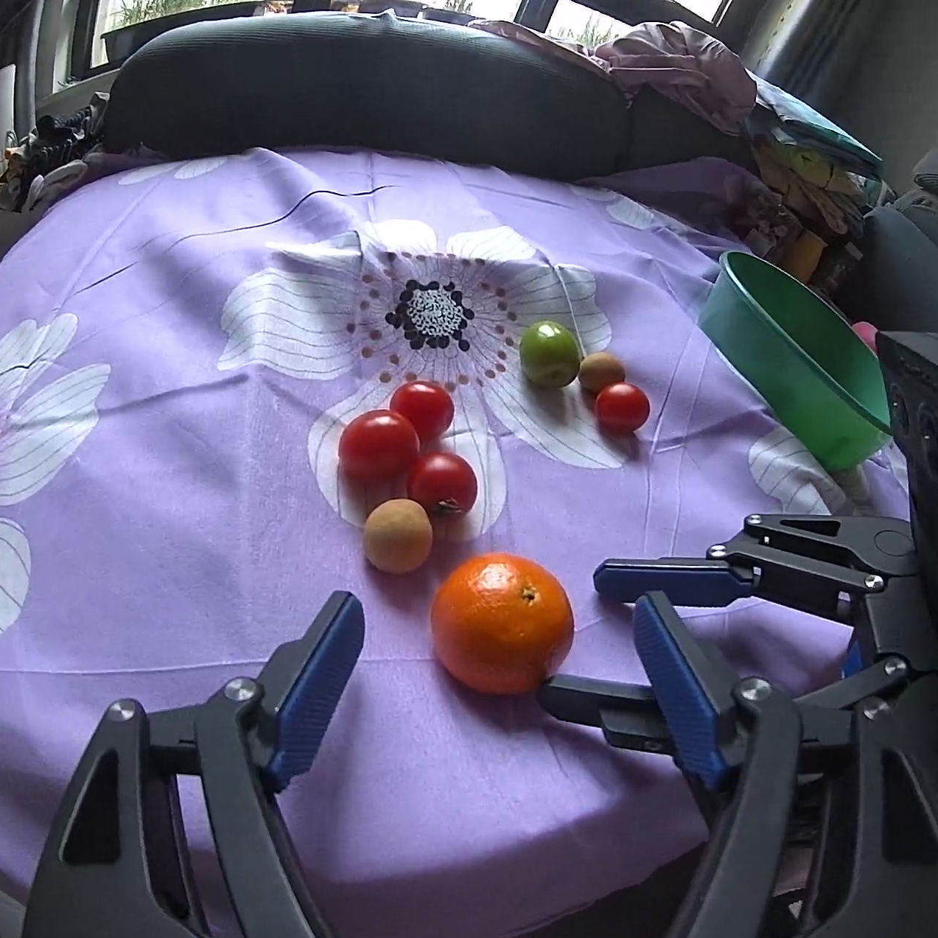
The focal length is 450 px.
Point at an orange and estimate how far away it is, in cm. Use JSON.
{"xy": [502, 623], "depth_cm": 12.0}
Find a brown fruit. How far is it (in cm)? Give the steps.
Pixel: (398, 533)
Edges: (397, 499), (397, 575)
Apparent size = 575 − 499 = 76 px
Actual size ≈ 2.6 cm
Depth = focal length × actual size / apparent size = 450 × 2.6 / 76 = 15.4 cm
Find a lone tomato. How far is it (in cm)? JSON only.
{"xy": [623, 408], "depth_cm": 22.6}
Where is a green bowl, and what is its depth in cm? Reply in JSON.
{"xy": [792, 368], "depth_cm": 22.3}
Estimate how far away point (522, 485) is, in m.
0.198
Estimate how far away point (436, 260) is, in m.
0.240
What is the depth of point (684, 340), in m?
0.270
